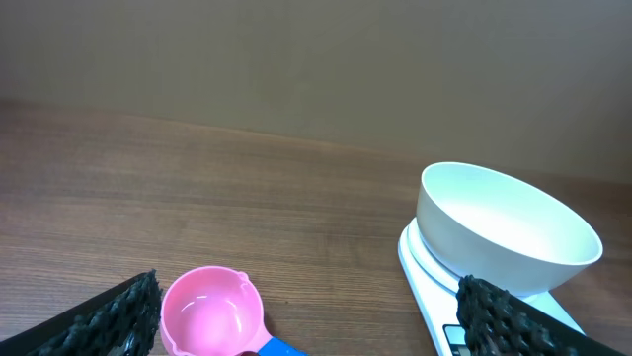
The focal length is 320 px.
Prompt: If I wanted my jaws lined up with the white bowl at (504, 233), how far would I slide sideways? Measure in inches. Answer in a sentence.
Response: Measured left/right from the fingertips, the white bowl sits 8.7in to the right.

Prompt: Distance between end-effector fingertips and the pink scoop? Measure in inches. Answer in a sentence.
Response: The separation between the fingertips and the pink scoop measures 7.9in.

Prompt: the depth at the scale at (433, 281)? Measure in inches. Answer in a sentence.
Response: The range from the camera to the scale is 12.5in.

Prompt: Determine the axial distance between the fingertips and the white bowl. Measure in inches. Answer in a sentence.
Response: The white bowl lies ahead of the gripper tips, along the gripper axis, by 9.3in.

